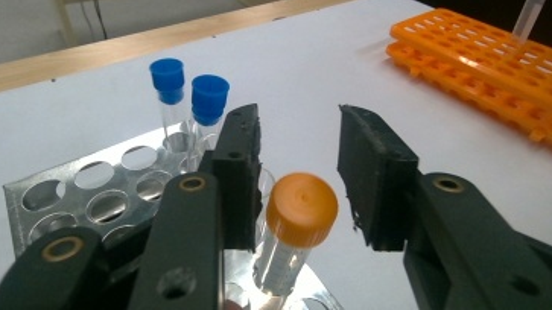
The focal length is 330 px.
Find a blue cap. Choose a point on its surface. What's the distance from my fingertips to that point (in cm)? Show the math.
Where the fingertips would meet: at (293, 149), depth ≈ 11.4 cm
Blue cap: at (166, 69), depth ≈ 15.9 cm
Forward = object depth - fingertip depth = 15.9 - 11.4 = 4.5 cm
Right of the fingertips ≈ -5.7 cm
Down from the fingertips ≈ -3.6 cm
Total distance = √(forward² + right² + down²) = √(4.5² + (-5.7)² + (-3.6)²) = 8.1 cm
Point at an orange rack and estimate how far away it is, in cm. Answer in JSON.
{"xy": [522, 81], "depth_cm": 32.8}
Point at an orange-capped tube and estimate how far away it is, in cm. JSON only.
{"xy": [303, 201], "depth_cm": 8.4}
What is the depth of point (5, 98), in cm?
32.7
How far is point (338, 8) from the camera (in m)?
0.558
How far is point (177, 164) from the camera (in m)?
0.180
